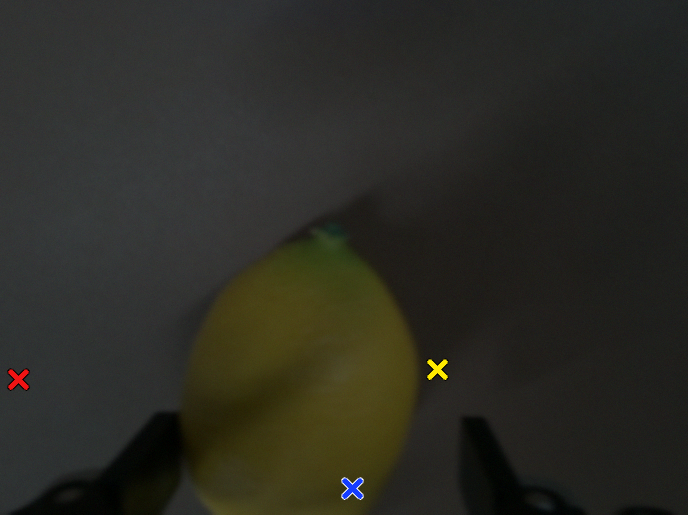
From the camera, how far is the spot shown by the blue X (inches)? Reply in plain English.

Close to 5.3 in.

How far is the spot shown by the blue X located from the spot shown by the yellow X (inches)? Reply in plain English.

Looks like 2.1 in.

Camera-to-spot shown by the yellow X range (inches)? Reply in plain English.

I'd estimate 6.8 in.

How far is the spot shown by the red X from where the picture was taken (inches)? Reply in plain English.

7.2 in or so.

